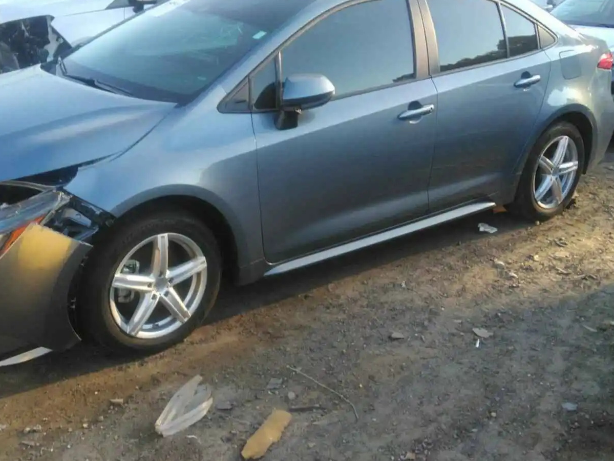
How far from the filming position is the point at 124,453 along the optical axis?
9.30 feet

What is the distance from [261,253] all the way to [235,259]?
140 mm

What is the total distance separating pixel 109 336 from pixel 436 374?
5.03 feet

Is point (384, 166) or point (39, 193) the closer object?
point (39, 193)

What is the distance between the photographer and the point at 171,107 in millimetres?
3330

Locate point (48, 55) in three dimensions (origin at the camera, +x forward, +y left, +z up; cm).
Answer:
(784, 295, 200)

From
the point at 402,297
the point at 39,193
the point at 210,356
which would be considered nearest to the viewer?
the point at 39,193

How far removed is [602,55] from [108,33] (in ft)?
11.4

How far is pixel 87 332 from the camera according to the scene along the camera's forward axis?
3147 mm

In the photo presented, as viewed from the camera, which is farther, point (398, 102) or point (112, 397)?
point (398, 102)

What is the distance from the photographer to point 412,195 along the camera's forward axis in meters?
4.22

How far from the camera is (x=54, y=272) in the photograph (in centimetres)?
290

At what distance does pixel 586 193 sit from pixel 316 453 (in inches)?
156

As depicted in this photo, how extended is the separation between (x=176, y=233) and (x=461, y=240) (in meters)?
2.35

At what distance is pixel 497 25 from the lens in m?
4.63

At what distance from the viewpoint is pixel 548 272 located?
4.57 m

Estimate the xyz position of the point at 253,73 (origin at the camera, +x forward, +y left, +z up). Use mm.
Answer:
(3479, 264, 771)

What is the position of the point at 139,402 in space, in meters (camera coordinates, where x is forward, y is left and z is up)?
(3.12, 0.74, -0.75)

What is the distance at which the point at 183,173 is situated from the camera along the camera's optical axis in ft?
10.4

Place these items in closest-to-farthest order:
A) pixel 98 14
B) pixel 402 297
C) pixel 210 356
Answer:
pixel 210 356 < pixel 402 297 < pixel 98 14

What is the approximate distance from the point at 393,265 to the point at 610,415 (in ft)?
5.19

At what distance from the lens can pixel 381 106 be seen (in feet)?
12.8

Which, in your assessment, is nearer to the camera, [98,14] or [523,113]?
[523,113]
